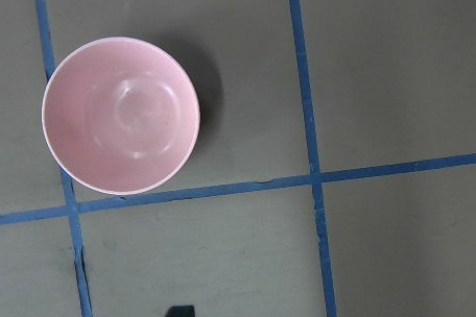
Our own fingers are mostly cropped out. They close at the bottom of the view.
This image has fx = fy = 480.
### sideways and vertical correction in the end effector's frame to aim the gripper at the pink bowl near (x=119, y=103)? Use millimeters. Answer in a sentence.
It's 186 millimeters left and 62 millimeters up in the gripper's frame.

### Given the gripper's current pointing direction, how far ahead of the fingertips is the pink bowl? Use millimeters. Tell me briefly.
307 millimeters along the approach axis.

